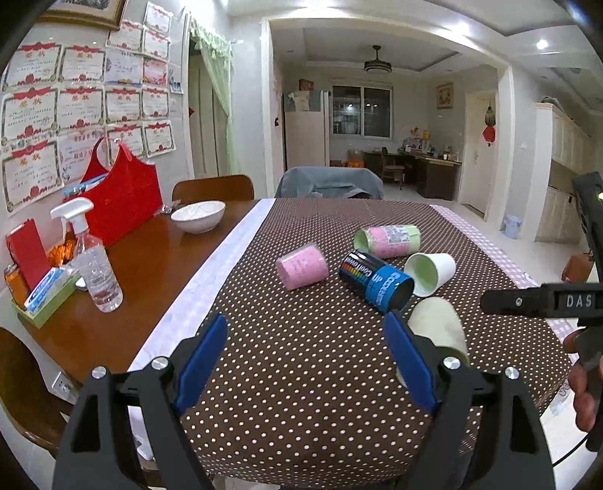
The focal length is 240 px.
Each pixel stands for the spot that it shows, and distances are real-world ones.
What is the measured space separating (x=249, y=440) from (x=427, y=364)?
19.4 centimetres

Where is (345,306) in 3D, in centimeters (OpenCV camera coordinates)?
(6.6, 9.3, 34.3)

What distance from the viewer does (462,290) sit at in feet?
1.16

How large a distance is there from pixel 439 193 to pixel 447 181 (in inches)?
10.94

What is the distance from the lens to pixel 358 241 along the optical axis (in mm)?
465

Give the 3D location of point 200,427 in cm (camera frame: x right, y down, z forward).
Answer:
(-10.3, 18.3, 16.8)

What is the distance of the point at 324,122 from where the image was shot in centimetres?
352.8

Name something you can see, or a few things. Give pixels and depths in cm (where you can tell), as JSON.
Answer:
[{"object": "small pink cup", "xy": [302, 268], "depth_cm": 36.4}, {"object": "white cup", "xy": [430, 272], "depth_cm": 35.2}, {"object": "white bowl", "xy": [198, 215]}]

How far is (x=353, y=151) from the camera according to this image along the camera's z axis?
475.9cm

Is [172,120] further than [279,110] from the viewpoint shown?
No

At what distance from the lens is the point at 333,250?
502mm

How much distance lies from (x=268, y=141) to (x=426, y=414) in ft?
8.22

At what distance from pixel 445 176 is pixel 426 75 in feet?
8.01

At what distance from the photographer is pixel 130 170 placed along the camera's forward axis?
658 mm

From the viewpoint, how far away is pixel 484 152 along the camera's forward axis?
109.85 inches

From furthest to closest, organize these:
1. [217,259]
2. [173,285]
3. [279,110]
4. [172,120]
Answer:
1. [279,110]
2. [172,120]
3. [217,259]
4. [173,285]

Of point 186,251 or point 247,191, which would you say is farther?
point 247,191

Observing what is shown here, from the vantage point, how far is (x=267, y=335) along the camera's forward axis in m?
0.29
